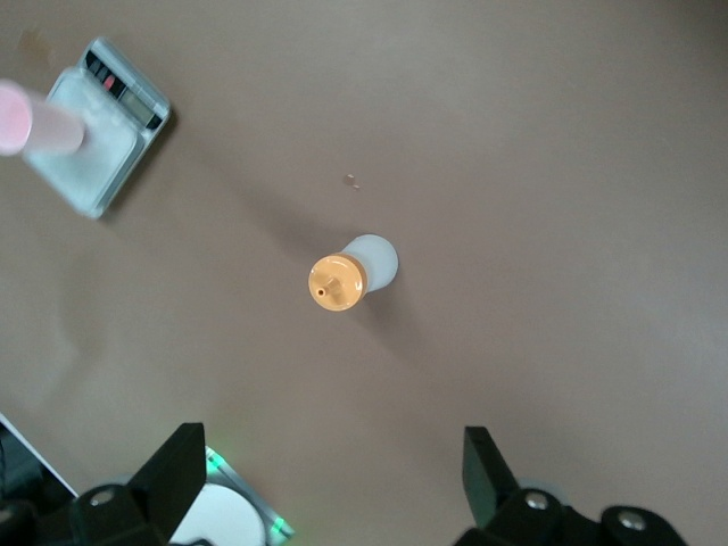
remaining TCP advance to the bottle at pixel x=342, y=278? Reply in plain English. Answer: For the fingertips to be even with the bottle at pixel x=342, y=278, the arm must advance 245 mm.
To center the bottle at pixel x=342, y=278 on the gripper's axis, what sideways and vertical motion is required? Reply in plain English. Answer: In the gripper frame, pointing the fingers straight at the bottle at pixel x=342, y=278 calls for a shift of 9 mm to the left and 29 mm up.
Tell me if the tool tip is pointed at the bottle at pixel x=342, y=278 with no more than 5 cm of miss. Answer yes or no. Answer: yes
